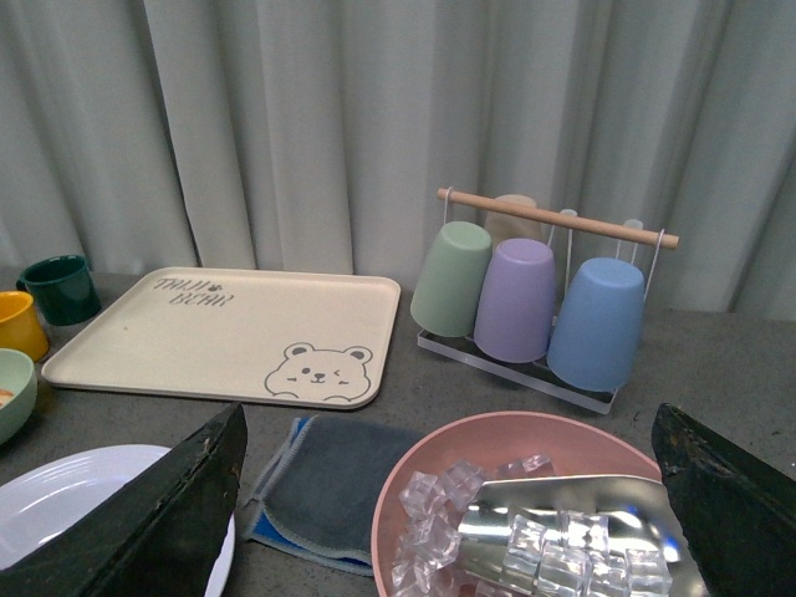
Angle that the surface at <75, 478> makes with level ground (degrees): 30
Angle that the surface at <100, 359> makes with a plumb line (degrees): 89
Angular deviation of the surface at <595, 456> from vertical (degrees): 11
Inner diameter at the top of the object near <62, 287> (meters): 0.06
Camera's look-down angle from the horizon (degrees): 29
